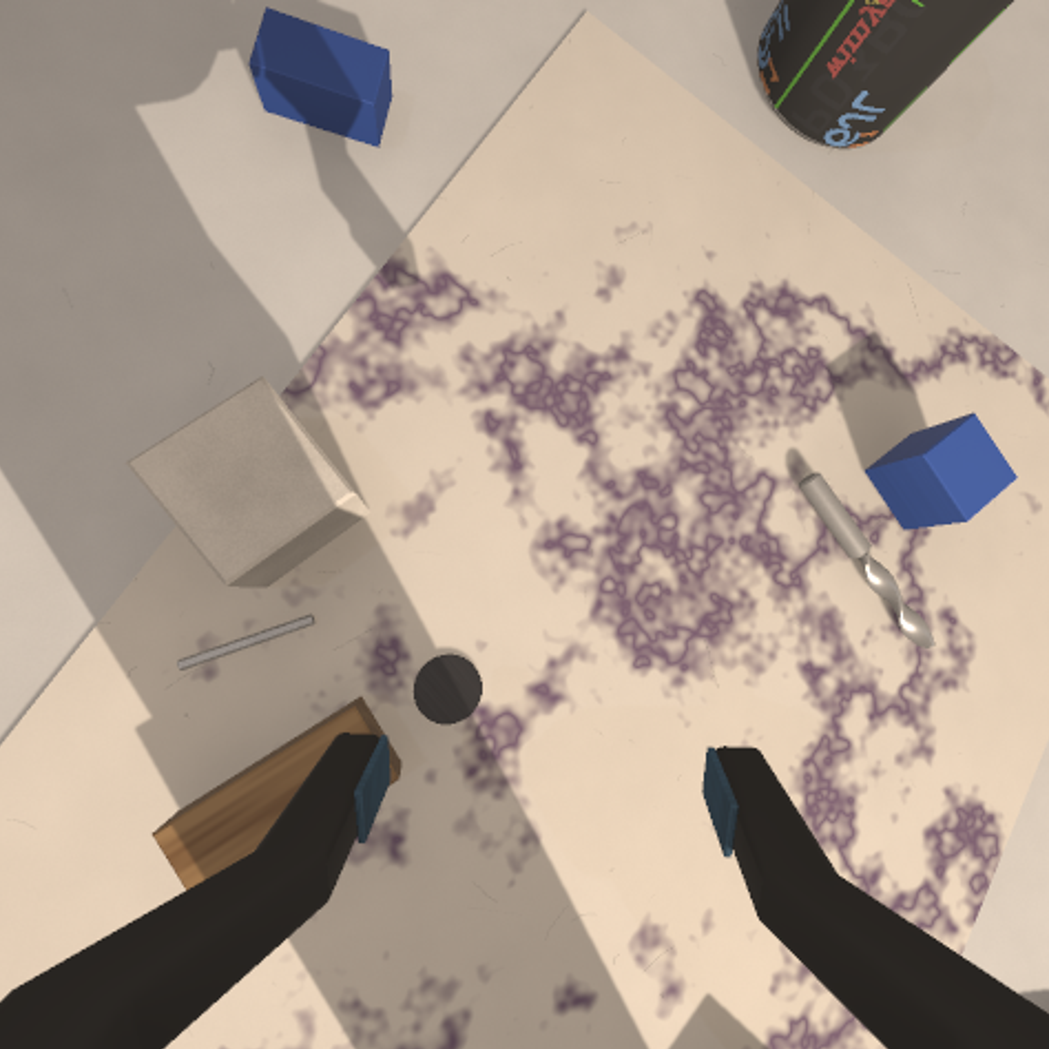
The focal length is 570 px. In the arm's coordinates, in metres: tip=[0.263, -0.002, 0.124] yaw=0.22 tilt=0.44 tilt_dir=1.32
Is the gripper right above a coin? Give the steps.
Coin: pixel (448, 689)
Going straight down, the gripper lands at: (492, 686)
Offset right in the picture ≈ -0.017 m
Offset up in the picture ≈ -0.001 m
Picture right, in the arm's axes = (cos(yaw), sin(yaw)) = (cos(0.22), sin(0.22)) = (0.976, 0.218)
Picture up, in the arm's axes = (-sin(yaw), cos(yaw)) = (-0.218, 0.976)
Move = offset right · picture right + offset up · picture up = -0.017 · (0.976, 0.218) + (-0.001) · (-0.218, 0.976) = (-0.016, -0.005) m
New position = tip + move = (0.263, -0.002) + (-0.016, -0.005) = (0.247, -0.007) m
Length of the move = √((-0.016)² + (-0.005)²) = 0.017 m
Lined up (within 0.02 m)? 0.017 < 0.02, so yes
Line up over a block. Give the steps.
Block: pixel (255, 800)
Going straight down, the gripper lands at: (492, 686)
Offset right in the picture ≈ -0.073 m
Offset up in the picture ≈ -0.031 m
Picture right, in the arm's axes = (cos(yaw), sin(yaw)) = (cos(0.22), sin(0.22)) = (0.976, 0.218)
Picture up, in the arm's axes = (-sin(yaw), cos(yaw)) = (-0.218, 0.976)
Move = offset right · picture right + offset up · picture up = -0.073 · (0.976, 0.218) + (-0.031) · (-0.218, 0.976) = (-0.064, -0.046) m
New position = tip + move = (0.263, -0.002) + (-0.064, -0.046) = (0.199, -0.048) m
Length of the move = √((-0.064)² + (-0.046)²) = 0.079 m
Lined up before the move (within 0.02 m)? 0.079 ≥ 0.02, so no
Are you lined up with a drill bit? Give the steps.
Drill bit: pixel (857, 549)
Going straight down, the gripper lands at: (492, 686)
Offset right in the picture ≈ 0.148 m
Offset up in the picture ≈ 0.056 m
Picture right, in the arm's axes = (cos(yaw), sin(yaw)) = (cos(0.22), sin(0.22)) = (0.976, 0.218)
Picture up, in the arm's axes = (-sin(yaw), cos(yaw)) = (-0.218, 0.976)
Move = offset right · picture right + offset up · picture up = 0.148 · (0.976, 0.218) + 0.056 · (-0.218, 0.976) = (0.132, 0.087) m
New position = tip + move = (0.263, -0.002) + (0.132, 0.087) = (0.395, 0.085) m
Length of the move = √(0.132² + 0.087²) = 0.158 m
Lined up (within 0.02 m)? 0.158 ≥ 0.02, so no
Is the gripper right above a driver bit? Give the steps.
Driver bit: pixel (244, 642)
Going straight down, the gripper lands at: (492, 686)
Offset right in the picture ≈ -0.085 m
Offset up in the picture ≈ 0.014 m
Picture right, in the arm's axes = (cos(yaw), sin(yaw)) = (cos(0.22), sin(0.22)) = (0.976, 0.218)
Picture up, in the arm's axes = (-sin(yaw), cos(yaw)) = (-0.218, 0.976)
Move = offset right · picture right + offset up · picture up = -0.085 · (0.976, 0.218) + 0.014 · (-0.218, 0.976) = (-0.086, -0.005) m
New position = tip + move = (0.263, -0.002) + (-0.086, -0.005) = (0.177, -0.007) m
Length of the move = √((-0.086)² + (-0.005)²) = 0.086 m
Lined up (within 0.02 m)? 0.086 ≥ 0.02, so no
